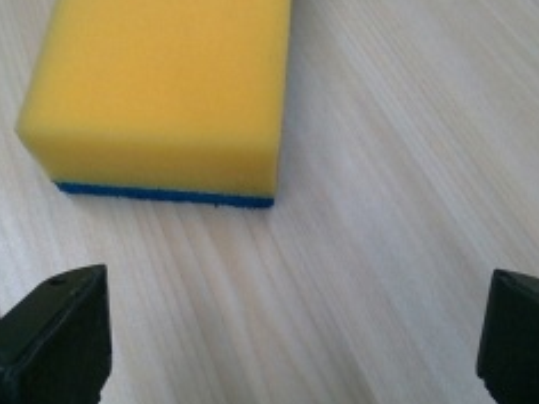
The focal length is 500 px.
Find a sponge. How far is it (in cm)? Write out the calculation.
Location: (161, 85)
Endpoints: (32, 76), (285, 95)
Size in pixels = √((285 - 32)² + (95 - 76)²) = 254 px
Actual size ≈ 6.9 cm
Depth = focal length × actual size / size in pixels = 500 × 6.9 / 254 = 13.6 cm
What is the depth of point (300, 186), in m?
0.160
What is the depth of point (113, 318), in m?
0.146
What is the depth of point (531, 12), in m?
0.184
